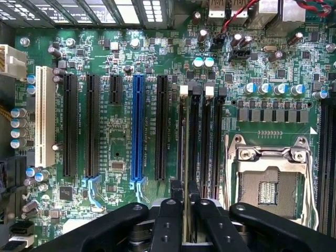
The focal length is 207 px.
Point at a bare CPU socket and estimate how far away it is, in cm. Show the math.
Location: (270, 183)
Edge pixels: (238, 176), (304, 178)
Span in the image = √((304 - 238)² + (178 - 176)²) = 66 px
Real span ≈ 5.8 cm
Distance = focal length · real span / span in the image = 207 · 5.8 / 66 = 18.2 cm
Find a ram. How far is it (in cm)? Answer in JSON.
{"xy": [185, 137], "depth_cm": 18.1}
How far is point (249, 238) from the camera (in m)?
0.097
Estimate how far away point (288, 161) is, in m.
0.176
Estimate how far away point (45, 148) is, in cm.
17.4
